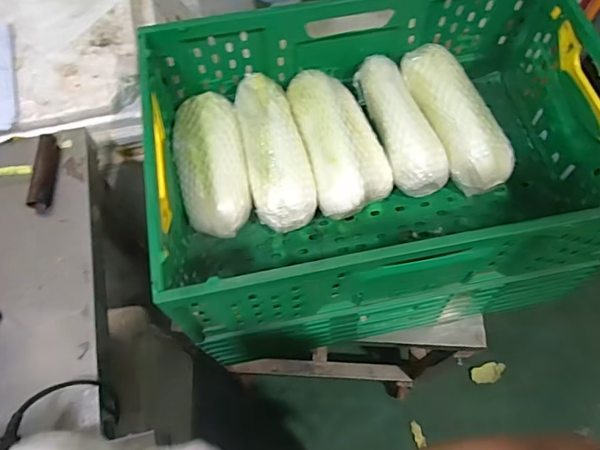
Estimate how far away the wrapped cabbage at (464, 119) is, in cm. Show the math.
Opposite edges: (425, 44), (495, 188)
True size ≈ 24.7 cm
Size in the image = √((495 − 425)² + (188 − 44)²) = 160 px
Focal length ≈ 460 px
Depth = focal length × true size ÷ size in the image = 460 × 24.7 ÷ 160 = 71.0 cm
